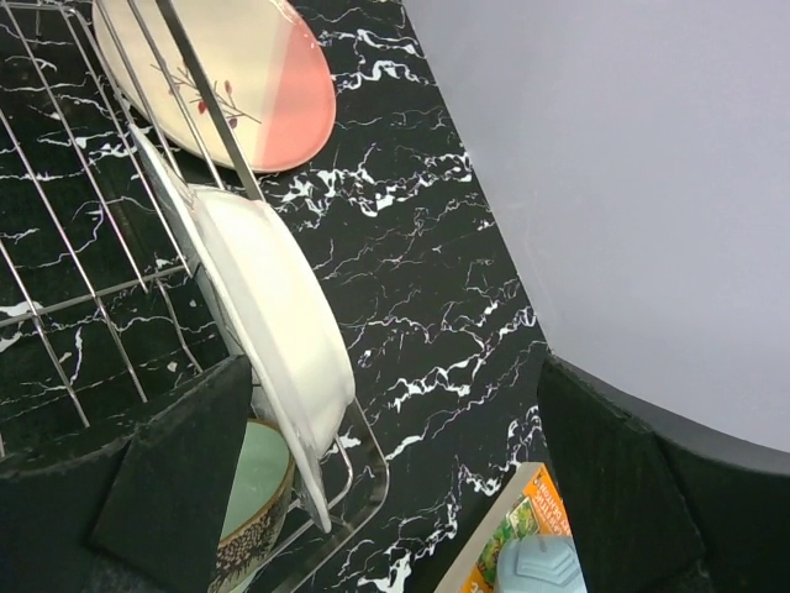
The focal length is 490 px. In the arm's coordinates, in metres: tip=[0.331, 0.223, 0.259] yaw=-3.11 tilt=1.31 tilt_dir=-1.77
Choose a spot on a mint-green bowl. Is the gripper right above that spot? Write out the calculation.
Mint-green bowl: at (253, 534)
Going straight down, the gripper lands at: (163, 430)
Offset right in the picture ≈ 0.011 m
Offset up in the picture ≈ -0.055 m
Picture right, in the arm's axes = (cos(yaw), sin(yaw)) = (cos(-3.11), sin(-3.11)) = (-1.000, -0.032)
Picture up, in the arm's axes = (-sin(yaw), cos(yaw)) = (0.032, -1.000)
Move = offset right × picture right + offset up × picture up = 0.011 × (-1.000, -0.032) + (-0.055) × (0.032, -1.000) = (-0.013, 0.055) m
Target = tip + move = (0.331, 0.223) + (-0.013, 0.055) = (0.318, 0.278) m
Distance to move = √((-0.013)² + 0.055²) = 0.057 m
Lined up (within 0.02 m)? 0.057 ≥ 0.02, so no
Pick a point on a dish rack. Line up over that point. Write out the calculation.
Dish rack: at (125, 281)
Going straight down, the gripper lands at: (163, 430)
Offset right in the picture ≈ -0.041 m
Offset up in the picture ≈ 0.098 m
Picture right, in the arm's axes = (cos(yaw), sin(yaw)) = (cos(-3.11), sin(-3.11)) = (-1.000, -0.032)
Picture up, in the arm's axes = (-sin(yaw), cos(yaw)) = (0.032, -1.000)
Move = offset right × picture right + offset up × picture up = -0.041 × (-1.000, -0.032) + 0.098 × (0.032, -1.000) = (0.044, -0.097) m
Target = tip + move = (0.331, 0.223) + (0.044, -0.097) = (0.375, 0.126) m
Distance to move = √(0.044² + (-0.097)²) = 0.107 m
Already lined up (within 0.02 m)? 0.107 ≥ 0.02, so no
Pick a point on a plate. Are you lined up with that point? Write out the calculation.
Plate: at (262, 56)
Going straight down, the gripper lands at: (163, 430)
Offset right in the picture ≈ 0.029 m
Offset up in the picture ≈ 0.336 m
Picture right, in the arm's axes = (cos(yaw), sin(yaw)) = (cos(-3.11), sin(-3.11)) = (-1.000, -0.032)
Picture up, in the arm's axes = (-sin(yaw), cos(yaw)) = (0.032, -1.000)
Move = offset right × picture right + offset up × picture up = 0.029 × (-1.000, -0.032) + 0.336 × (0.032, -1.000) = (-0.018, -0.337) m
Target = tip + move = (0.331, 0.223) + (-0.018, -0.337) = (0.313, -0.114) m
Distance to move = √((-0.018)² + (-0.337)²) = 0.337 m
Lined up (within 0.02 m)? 0.337 ≥ 0.02, so no
